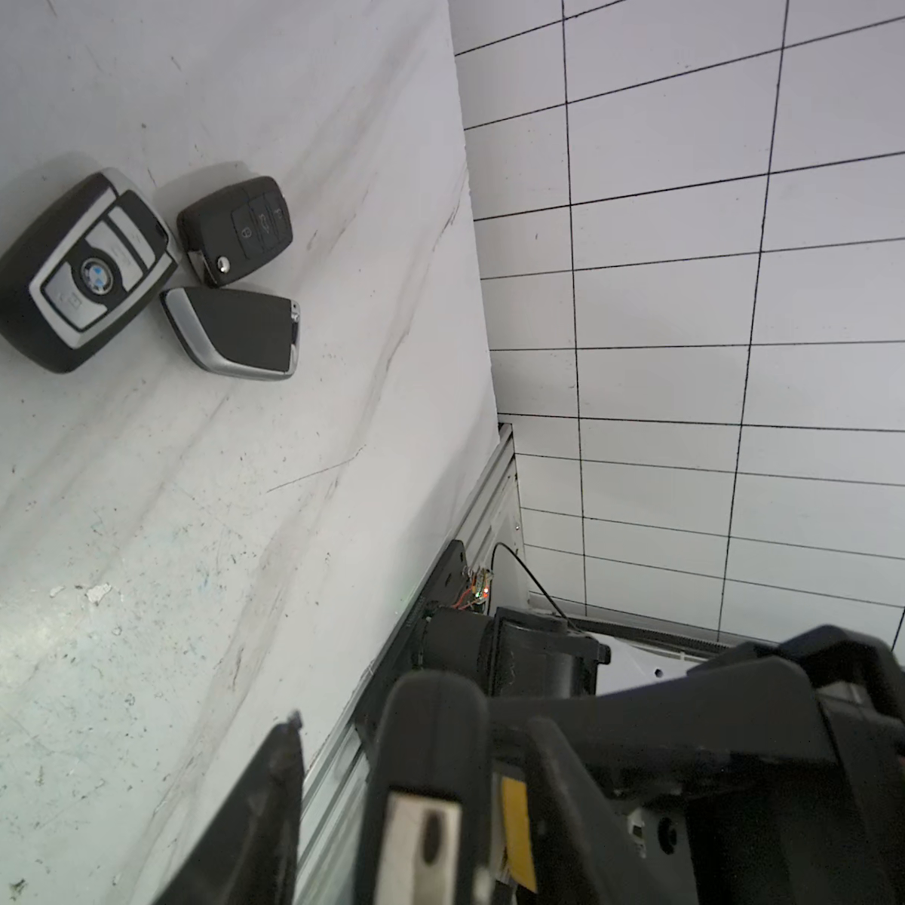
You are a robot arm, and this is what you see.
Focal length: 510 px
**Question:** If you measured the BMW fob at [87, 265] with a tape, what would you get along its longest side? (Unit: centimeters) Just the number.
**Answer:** 6.8

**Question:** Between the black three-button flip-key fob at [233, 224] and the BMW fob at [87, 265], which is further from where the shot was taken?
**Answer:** black three-button flip-key fob

